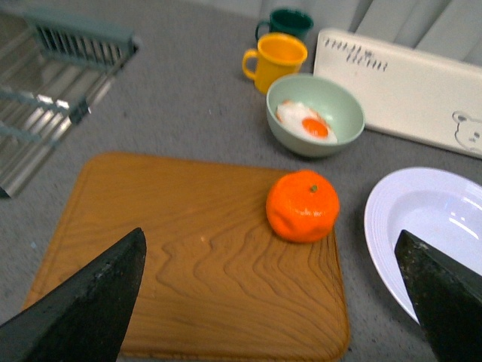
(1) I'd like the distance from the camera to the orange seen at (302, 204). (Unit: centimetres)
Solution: The orange seen at (302, 204) sits about 29.3 cm away.
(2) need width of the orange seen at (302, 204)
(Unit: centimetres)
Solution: 7.5 cm wide.
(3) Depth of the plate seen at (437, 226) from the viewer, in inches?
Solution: About 14.9 in from the camera.
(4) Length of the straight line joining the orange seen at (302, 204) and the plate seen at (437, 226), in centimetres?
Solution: The distance is about 21.0 cm.
